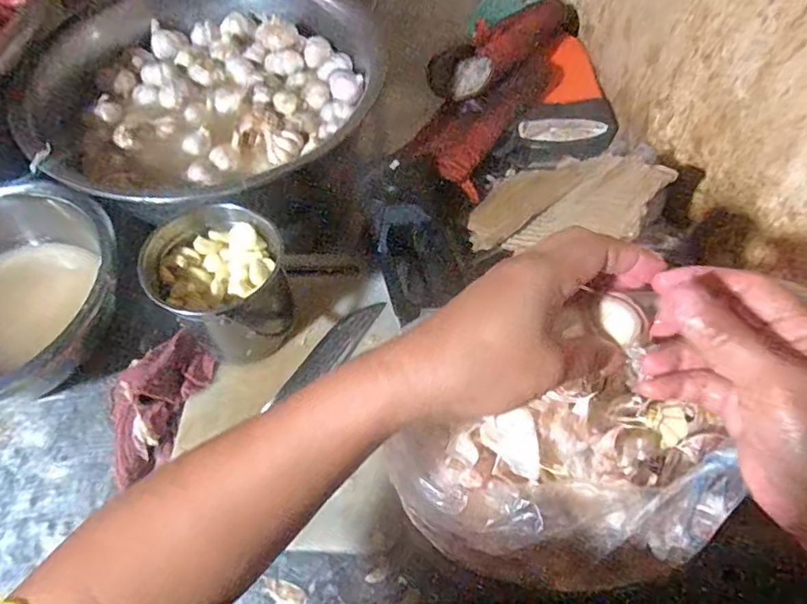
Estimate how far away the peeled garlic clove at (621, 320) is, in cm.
28.2
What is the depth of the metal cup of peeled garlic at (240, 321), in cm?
57.1
